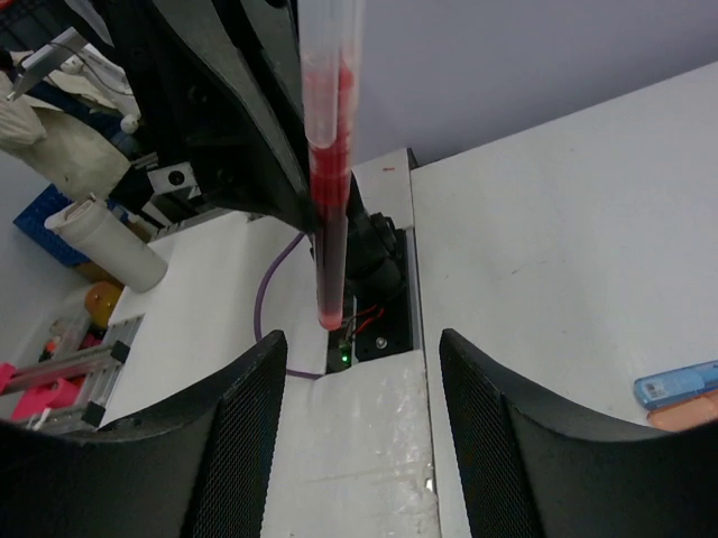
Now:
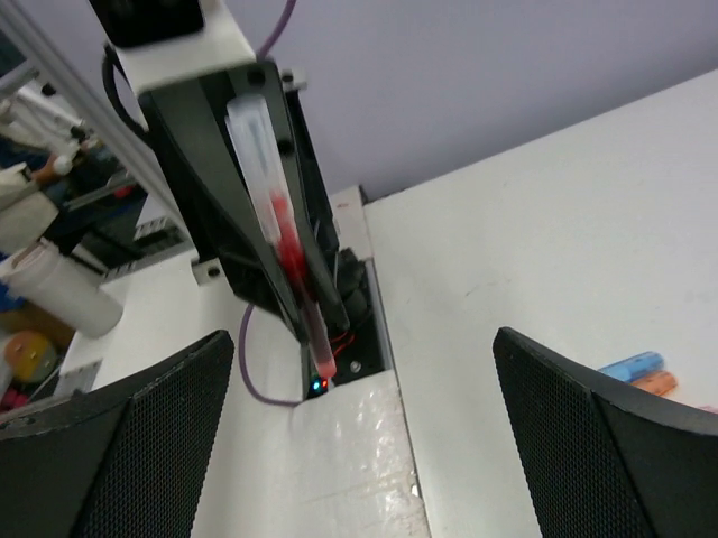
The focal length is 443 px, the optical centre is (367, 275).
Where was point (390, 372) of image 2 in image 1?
[419, 352]
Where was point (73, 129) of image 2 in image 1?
hidden
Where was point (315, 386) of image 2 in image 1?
[343, 359]
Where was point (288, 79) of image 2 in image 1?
moved
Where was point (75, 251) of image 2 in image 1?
[145, 207]
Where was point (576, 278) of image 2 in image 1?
[646, 262]
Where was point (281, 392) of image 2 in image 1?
[304, 363]
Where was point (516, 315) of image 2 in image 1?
[569, 300]
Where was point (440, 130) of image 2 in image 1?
[501, 87]
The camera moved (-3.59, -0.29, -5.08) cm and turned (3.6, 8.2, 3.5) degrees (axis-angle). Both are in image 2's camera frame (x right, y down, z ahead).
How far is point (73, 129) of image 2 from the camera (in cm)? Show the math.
Match in image 1: hidden, so can't triangulate
Depth by eye: about 127.6 cm
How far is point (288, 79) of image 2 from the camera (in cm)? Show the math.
Match in image 1: it moved, so can't triangulate
Depth by eye: about 20.6 cm
